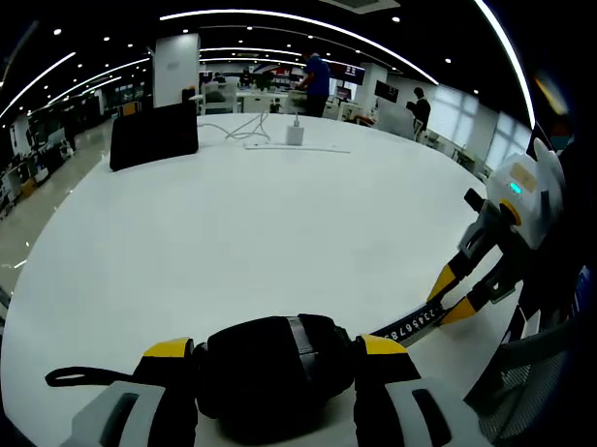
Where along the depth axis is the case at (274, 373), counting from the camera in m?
0.061
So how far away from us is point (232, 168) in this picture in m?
0.356
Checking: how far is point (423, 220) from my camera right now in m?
0.331
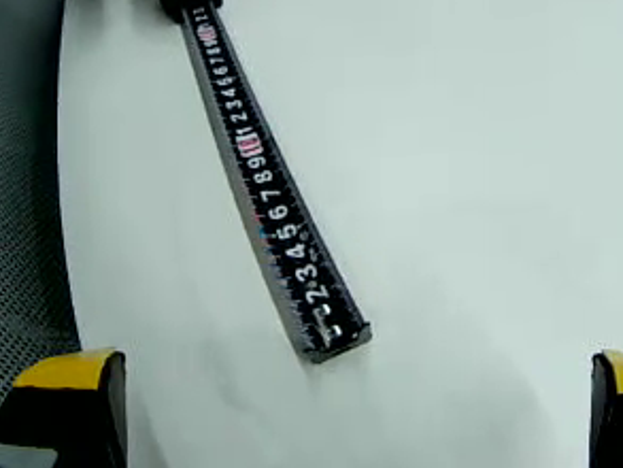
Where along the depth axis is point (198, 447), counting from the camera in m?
0.164
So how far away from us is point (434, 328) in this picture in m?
0.173
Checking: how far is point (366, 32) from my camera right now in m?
0.249
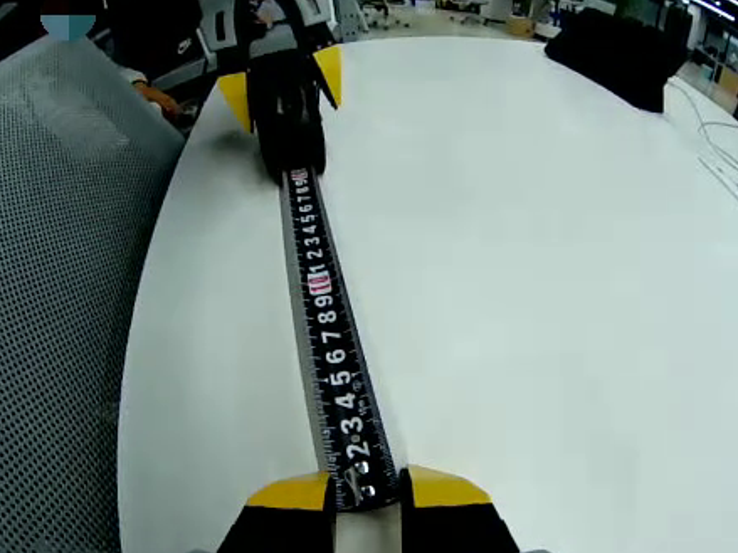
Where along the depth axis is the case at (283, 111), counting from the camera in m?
0.205
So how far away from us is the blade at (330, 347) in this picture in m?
0.147
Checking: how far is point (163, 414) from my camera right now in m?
0.141
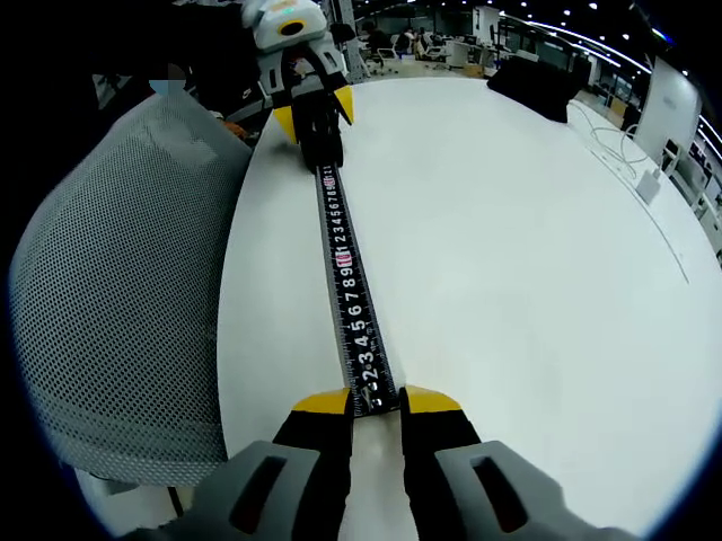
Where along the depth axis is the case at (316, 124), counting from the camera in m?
0.204
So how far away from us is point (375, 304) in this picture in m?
0.159
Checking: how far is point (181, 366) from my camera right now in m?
0.134
